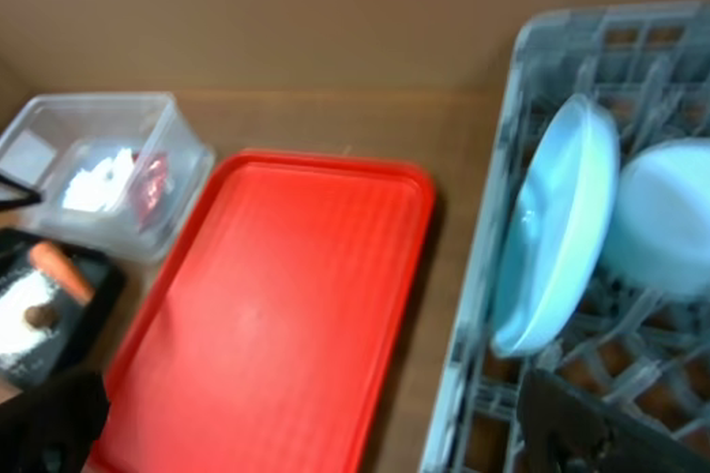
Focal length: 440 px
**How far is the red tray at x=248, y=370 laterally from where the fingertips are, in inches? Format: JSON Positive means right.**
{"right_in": -2.5}

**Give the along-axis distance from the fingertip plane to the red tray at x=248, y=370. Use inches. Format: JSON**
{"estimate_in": 11.0}

